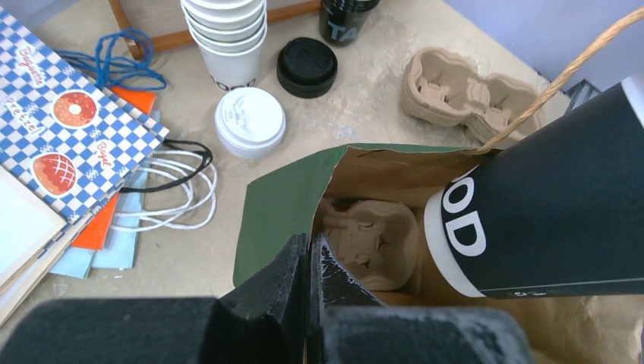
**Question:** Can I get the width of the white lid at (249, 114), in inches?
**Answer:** around 3.5 in

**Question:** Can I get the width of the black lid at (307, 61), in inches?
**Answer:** around 3.3 in

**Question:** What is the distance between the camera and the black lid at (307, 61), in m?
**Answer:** around 0.467 m

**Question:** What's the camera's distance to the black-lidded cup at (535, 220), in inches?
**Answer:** around 4.5 in

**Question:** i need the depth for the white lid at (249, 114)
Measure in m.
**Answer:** around 0.419 m

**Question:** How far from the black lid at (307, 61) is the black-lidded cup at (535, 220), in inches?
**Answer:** around 16.2 in

